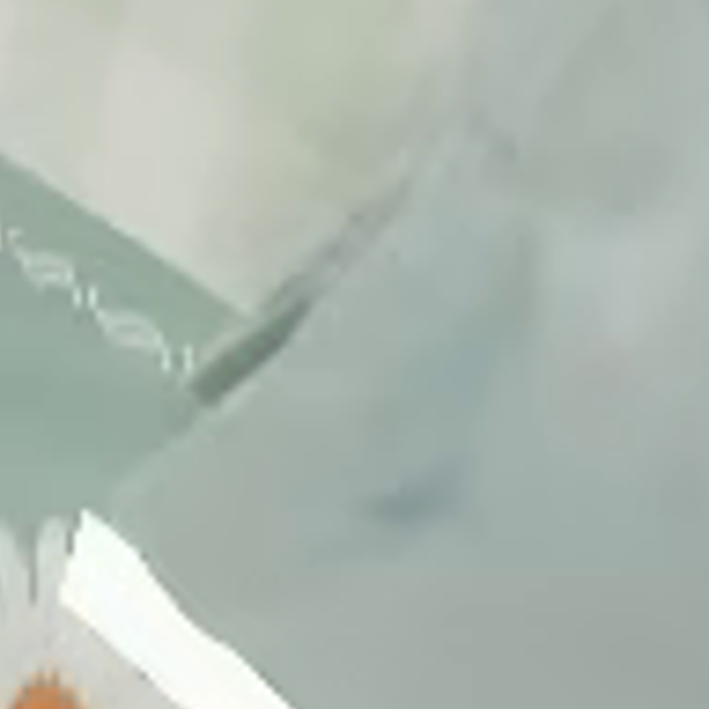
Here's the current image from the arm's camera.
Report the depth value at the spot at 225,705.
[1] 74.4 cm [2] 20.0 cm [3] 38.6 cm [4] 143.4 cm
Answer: 3
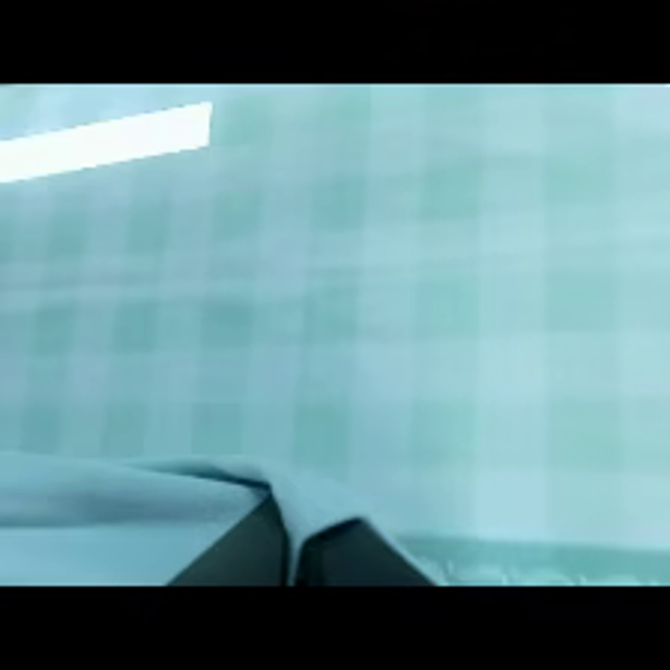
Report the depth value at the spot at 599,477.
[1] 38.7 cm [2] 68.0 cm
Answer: 1
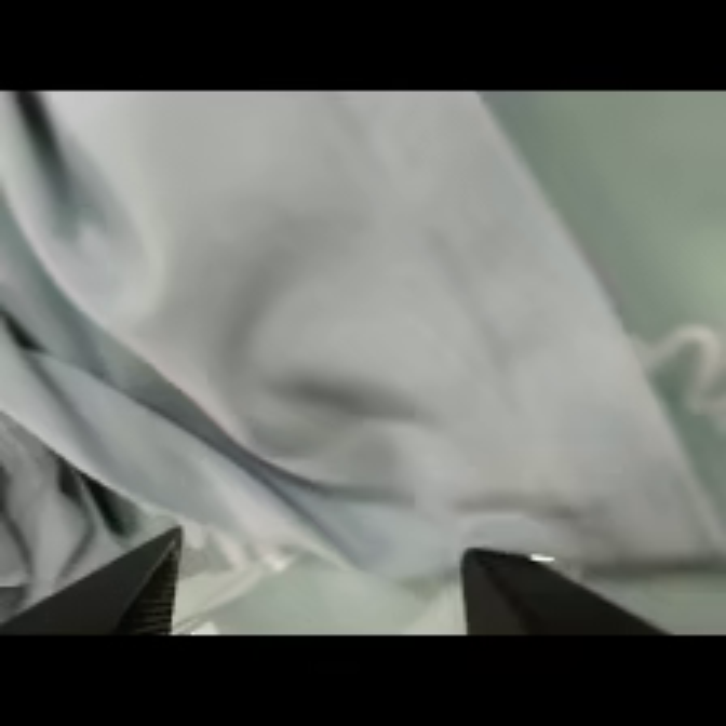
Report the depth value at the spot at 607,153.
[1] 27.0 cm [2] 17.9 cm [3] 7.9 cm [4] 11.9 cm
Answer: 4
